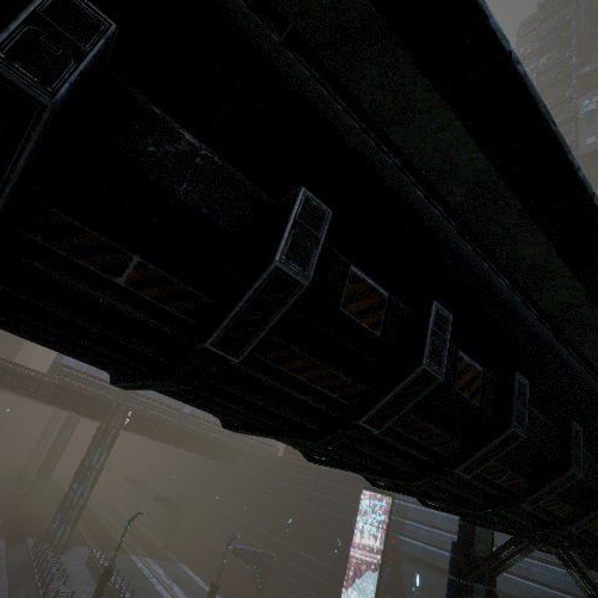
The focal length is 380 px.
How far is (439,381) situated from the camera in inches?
108

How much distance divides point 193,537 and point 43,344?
4308 cm

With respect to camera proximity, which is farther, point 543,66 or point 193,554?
point 543,66

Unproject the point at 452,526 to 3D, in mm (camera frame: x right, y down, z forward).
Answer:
(8404, 12541, 20508)

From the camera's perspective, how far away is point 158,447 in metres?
55.8

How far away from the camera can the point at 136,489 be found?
50.1m

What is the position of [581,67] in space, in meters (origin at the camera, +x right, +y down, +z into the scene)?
(35.88, -29.28, 51.22)

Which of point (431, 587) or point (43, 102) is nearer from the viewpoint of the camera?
point (43, 102)

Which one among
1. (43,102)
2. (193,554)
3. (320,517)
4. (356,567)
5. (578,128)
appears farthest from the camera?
(578,128)

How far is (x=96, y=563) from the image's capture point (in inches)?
1061

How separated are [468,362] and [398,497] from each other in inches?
956

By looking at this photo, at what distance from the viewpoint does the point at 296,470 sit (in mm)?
31602

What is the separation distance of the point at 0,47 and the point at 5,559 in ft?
120

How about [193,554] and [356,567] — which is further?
[193,554]

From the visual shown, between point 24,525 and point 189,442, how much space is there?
1572 centimetres

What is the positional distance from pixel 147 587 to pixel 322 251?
35.7 metres

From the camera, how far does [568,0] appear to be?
55.6m

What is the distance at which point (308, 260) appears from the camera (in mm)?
2124

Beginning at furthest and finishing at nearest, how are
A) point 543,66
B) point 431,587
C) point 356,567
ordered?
point 543,66
point 356,567
point 431,587

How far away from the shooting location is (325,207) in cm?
229

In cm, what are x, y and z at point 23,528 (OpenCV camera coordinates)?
(-2450, 2037, 3221)

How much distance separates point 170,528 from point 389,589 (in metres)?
28.8

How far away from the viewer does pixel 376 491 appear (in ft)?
78.1
